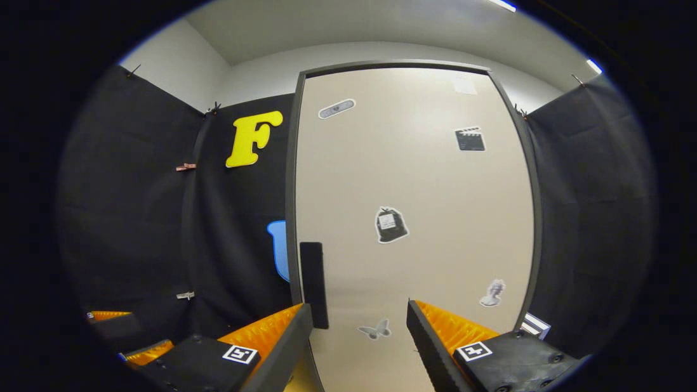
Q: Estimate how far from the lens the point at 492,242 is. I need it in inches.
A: 8.1 in.
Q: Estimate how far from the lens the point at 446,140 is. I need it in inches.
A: 9.4 in.
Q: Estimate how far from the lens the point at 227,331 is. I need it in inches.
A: 23.1 in.
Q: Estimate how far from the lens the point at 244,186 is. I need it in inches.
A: 28.6 in.
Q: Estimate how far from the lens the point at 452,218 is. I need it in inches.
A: 8.8 in.
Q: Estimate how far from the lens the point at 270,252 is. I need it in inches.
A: 27.7 in.
